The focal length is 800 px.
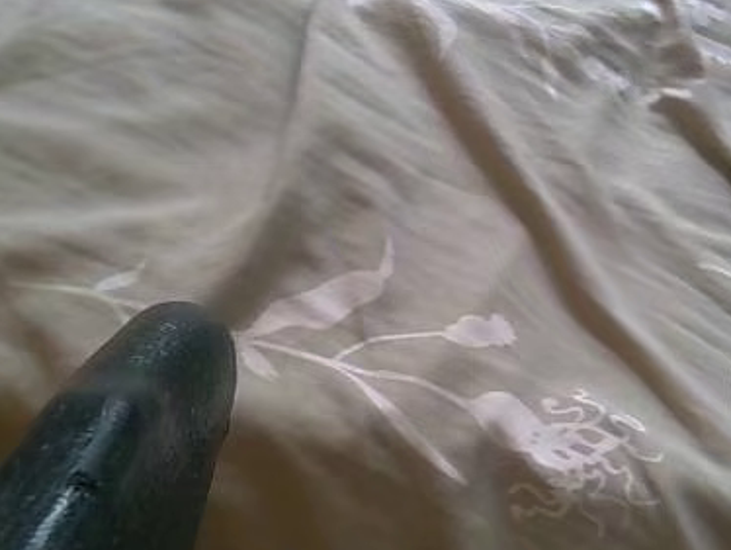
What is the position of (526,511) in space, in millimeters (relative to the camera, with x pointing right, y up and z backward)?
(59, -87, -282)

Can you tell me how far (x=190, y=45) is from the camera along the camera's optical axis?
1.236 ft

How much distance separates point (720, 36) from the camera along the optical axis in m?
0.420

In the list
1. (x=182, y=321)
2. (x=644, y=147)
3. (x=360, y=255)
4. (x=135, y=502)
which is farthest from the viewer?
(x=644, y=147)

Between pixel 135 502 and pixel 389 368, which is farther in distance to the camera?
pixel 389 368

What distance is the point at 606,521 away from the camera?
0.279 meters

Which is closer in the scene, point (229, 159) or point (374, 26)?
point (229, 159)

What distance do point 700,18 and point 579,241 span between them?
17.7 cm

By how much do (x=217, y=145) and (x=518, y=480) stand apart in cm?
18.8

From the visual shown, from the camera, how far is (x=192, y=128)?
0.351 metres

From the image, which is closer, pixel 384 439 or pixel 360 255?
pixel 384 439

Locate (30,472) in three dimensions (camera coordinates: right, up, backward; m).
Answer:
(-0.027, -0.016, -0.065)

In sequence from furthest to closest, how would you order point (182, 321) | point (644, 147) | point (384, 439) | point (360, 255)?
point (644, 147), point (360, 255), point (384, 439), point (182, 321)

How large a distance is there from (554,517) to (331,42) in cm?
23.9

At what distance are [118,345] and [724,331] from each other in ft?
0.971

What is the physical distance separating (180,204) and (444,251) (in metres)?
0.110

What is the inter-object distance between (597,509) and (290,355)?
12.8 cm

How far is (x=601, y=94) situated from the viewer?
390 millimetres

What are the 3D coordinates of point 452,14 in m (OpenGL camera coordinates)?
(0.044, 0.130, -0.400)

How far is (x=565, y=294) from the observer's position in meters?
0.327

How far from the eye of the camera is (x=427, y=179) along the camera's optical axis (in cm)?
34.9

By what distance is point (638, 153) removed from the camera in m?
0.375

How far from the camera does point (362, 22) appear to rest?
39.2 centimetres
